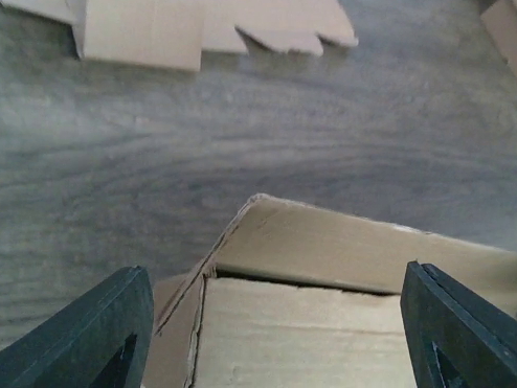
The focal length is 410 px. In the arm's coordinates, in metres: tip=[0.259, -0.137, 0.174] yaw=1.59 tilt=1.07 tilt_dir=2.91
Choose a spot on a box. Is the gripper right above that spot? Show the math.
Box: at (290, 303)
Spot straight below the gripper: (151, 357)
Offset right in the image ~ 0.043 m
Offset up in the image ~ 0.016 m
Image right, in the arm's axes = (cos(yaw), sin(yaw)) = (cos(1.59), sin(1.59)) = (-0.019, 1.000)
Image up, in the arm's axes = (-sin(yaw), cos(yaw)) = (-1.000, -0.019)
Move = offset right * image right + offset up * image up = 0.043 * (-0.019, 1.000) + 0.016 * (-1.000, -0.019) = (-0.017, 0.043) m
Goal = tip + move = (0.259, -0.137) + (-0.017, 0.043) = (0.242, -0.094) m
Distance to move = sqrt((-0.017)**2 + 0.043**2) = 0.046 m
Lined up (within 0.02 m)? 0.046 >= 0.02, so no
